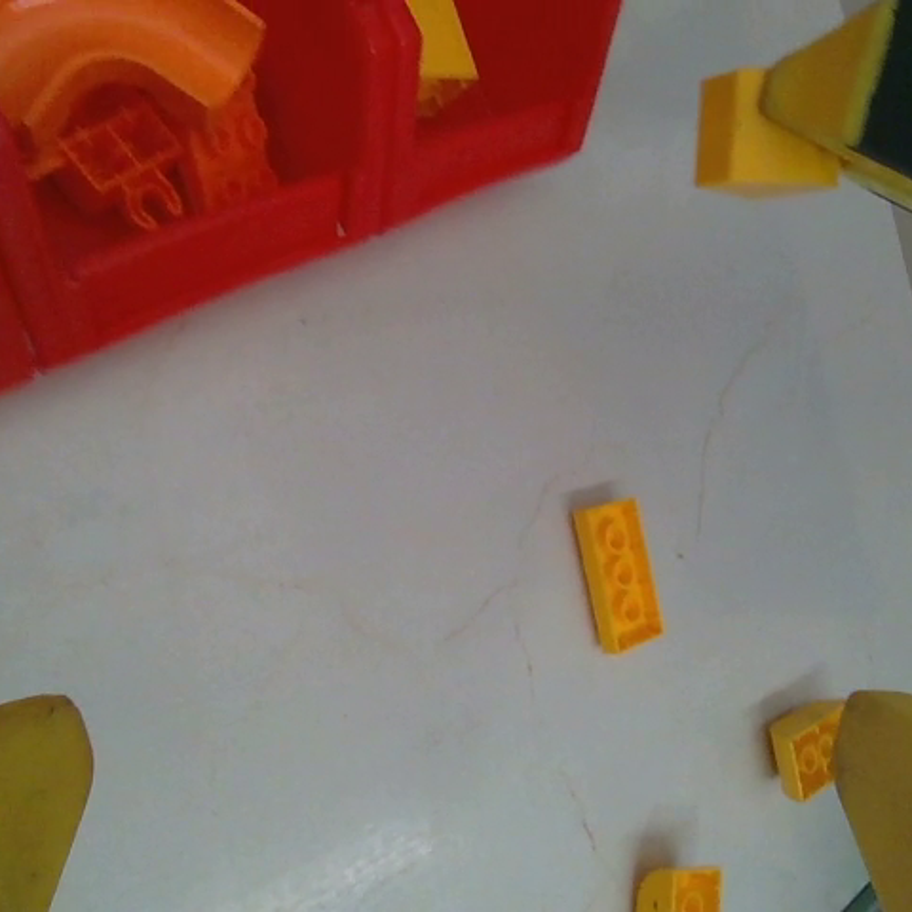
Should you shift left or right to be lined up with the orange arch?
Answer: Left.
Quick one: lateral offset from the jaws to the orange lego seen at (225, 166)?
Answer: Left: 7.6 centimeters.
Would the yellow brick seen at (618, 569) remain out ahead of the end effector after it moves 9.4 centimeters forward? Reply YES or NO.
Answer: YES.
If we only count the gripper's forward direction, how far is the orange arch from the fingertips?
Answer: 15.0 centimeters.
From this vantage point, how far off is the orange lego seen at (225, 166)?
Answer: 24.3 centimeters.
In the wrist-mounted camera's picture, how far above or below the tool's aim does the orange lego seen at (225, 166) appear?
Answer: Up: 5.2 centimeters.
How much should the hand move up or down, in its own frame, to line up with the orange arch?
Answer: Up: 8.3 centimeters.
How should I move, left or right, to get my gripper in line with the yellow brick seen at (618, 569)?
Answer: Right.
